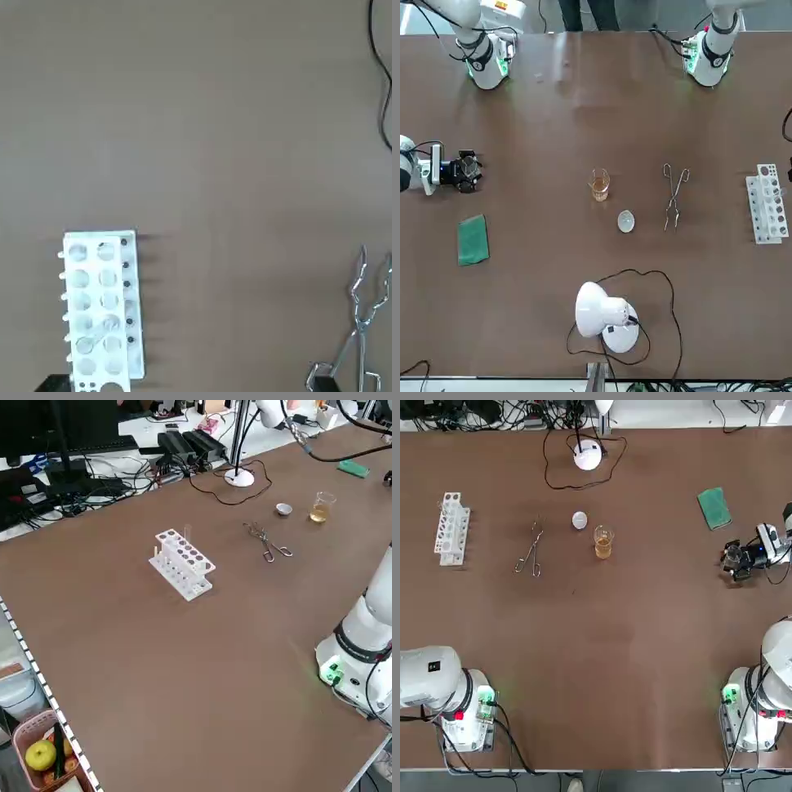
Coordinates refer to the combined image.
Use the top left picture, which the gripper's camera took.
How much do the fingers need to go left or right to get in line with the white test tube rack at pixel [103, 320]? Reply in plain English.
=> The side-to-side move that centers the gripper on the white test tube rack at pixel [103, 320] is 13.7 cm left.
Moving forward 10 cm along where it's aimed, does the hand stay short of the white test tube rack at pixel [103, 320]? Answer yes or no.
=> yes
